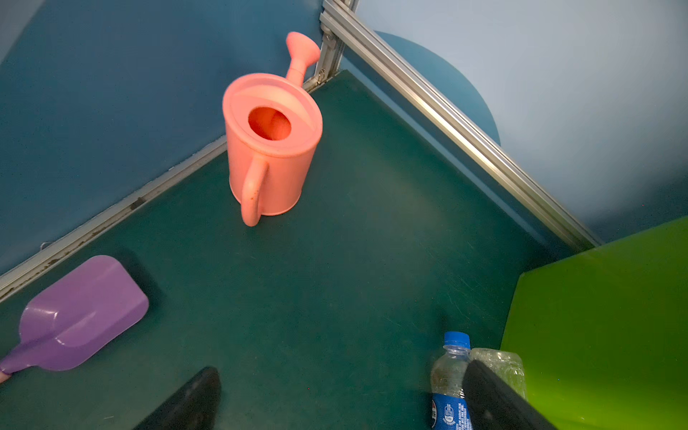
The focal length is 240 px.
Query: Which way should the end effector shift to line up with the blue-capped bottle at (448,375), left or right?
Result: right
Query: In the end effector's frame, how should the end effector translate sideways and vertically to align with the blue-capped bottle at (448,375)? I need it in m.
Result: 0.13 to the right, 0.18 down
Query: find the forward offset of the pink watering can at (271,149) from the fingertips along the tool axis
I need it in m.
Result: 0.16
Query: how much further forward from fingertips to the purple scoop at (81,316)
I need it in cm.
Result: 10
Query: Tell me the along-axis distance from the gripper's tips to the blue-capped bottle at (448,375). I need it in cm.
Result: 12
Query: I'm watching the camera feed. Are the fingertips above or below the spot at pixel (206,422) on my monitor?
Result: above
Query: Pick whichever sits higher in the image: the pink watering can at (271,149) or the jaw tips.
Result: the pink watering can at (271,149)
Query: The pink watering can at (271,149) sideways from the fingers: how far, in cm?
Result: 6 to the left
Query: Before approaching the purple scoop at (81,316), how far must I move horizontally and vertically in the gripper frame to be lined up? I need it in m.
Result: 0.22 to the left, 0.07 down
